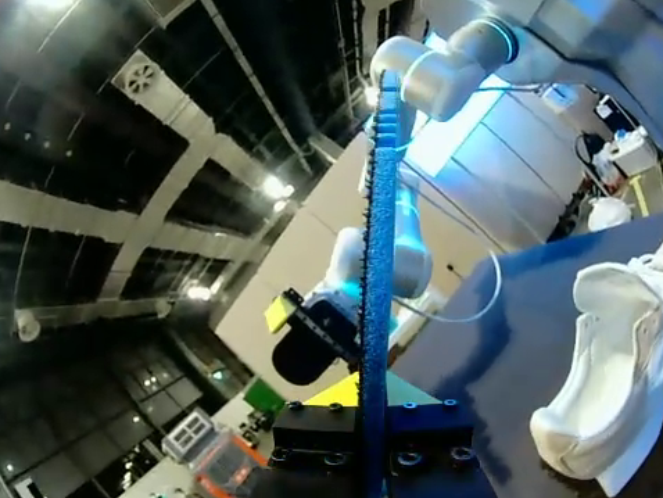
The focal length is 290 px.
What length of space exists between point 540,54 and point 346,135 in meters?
6.968

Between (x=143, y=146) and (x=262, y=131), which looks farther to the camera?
(x=262, y=131)

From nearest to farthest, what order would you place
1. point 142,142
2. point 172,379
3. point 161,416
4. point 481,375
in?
point 481,375 → point 142,142 → point 161,416 → point 172,379

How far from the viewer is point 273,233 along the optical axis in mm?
7453

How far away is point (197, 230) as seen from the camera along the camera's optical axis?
234.44 inches

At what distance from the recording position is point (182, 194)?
5205mm

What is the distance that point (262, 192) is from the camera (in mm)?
6536

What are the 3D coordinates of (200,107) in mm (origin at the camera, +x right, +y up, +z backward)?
(-2297, 2384, -4226)

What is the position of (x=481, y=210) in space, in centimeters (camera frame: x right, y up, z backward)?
(119.8, 32.6, -212.3)

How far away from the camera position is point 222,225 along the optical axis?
662.0 centimetres

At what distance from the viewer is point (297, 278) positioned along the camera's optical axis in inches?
101.43

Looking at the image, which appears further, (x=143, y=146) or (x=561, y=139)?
(x=143, y=146)

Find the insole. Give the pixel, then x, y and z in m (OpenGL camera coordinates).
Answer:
(379, 271), at (0.014, -0.006, -0.082)

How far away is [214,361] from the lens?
7.088 metres

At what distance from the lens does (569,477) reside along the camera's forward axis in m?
0.144

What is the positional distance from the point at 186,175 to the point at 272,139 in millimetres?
2042

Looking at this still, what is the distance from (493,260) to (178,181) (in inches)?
203.92

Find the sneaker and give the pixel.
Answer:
[633,359]

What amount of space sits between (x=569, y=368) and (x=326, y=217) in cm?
222.9
